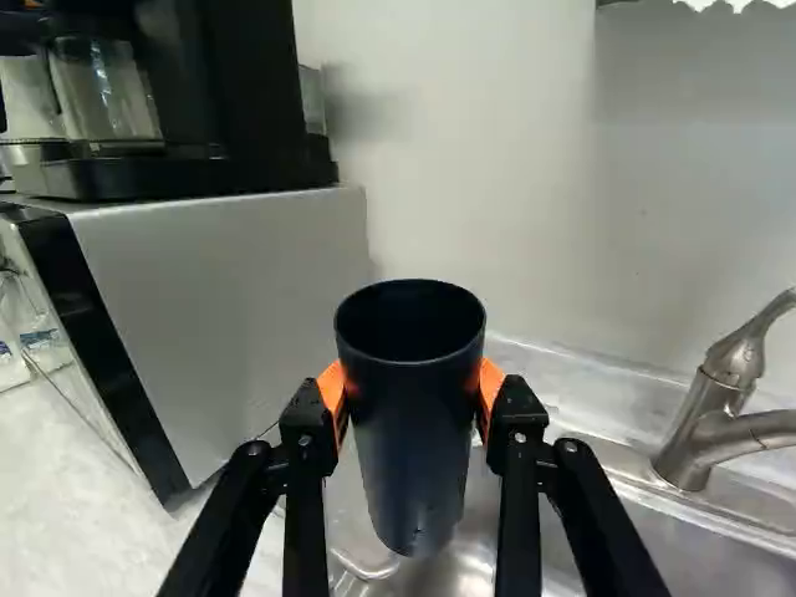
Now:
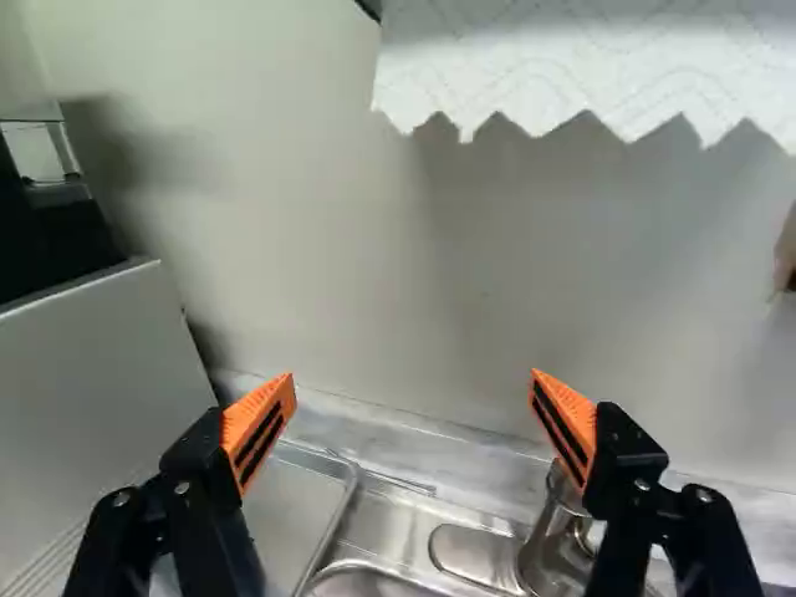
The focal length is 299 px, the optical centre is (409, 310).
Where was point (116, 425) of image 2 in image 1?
[326, 301]
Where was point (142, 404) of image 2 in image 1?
[340, 293]
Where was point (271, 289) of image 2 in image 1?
[433, 221]
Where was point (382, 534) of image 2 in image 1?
hidden
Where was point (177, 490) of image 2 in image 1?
on the gripper
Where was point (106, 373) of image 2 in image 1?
[329, 259]
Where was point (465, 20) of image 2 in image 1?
out of view
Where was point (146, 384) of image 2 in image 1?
[344, 278]
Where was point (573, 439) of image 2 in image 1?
on the gripper
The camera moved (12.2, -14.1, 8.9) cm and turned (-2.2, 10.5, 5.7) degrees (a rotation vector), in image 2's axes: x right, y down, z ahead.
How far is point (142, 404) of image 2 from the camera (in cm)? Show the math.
In image 1: (340, 293)
Lens distortion: small
Corrected for the turn = (340, 293) rotated by (2.2, -10.5, -5.7) degrees = (277, 290)
Disparity in x = 277 - 142 = 135 px
Pixels from centre = 277 - 409 = -132 px
Depth = (focal length * move right - pixels from centre * move ahead) / disparity = (299 * 12.2 - (-132) * 8.9) / 135 = (3647.8 - (-1174.8)) / 135 = 4822.6 / 135 = 35.7 cm
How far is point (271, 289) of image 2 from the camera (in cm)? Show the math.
In image 1: (433, 221)
Lens distortion: small
Corrected for the turn = (433, 221) rotated by (2.2, -10.5, -5.7) degrees = (368, 209)
Disparity in x = 368 - 271 = 97 px
Pixels from centre = 368 - 409 = -41 px
Depth = (focal length * move right - pixels from centre * move ahead) / disparity = (299 * 12.2 - (-41) * 8.9) / 97 = (3647.8 - (-364.9)) / 97 = 4012.7 / 97 = 41.4 cm
